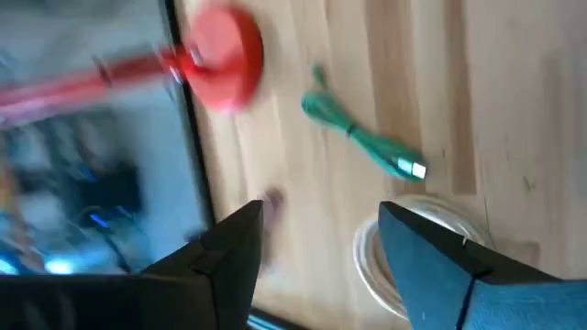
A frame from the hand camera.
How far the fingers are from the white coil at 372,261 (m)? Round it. around 0.27 meters
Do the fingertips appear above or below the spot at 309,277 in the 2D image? above
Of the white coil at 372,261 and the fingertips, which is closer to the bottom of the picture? the white coil at 372,261
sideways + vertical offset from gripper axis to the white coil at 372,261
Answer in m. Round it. right 0.08 meters, down 0.17 meters
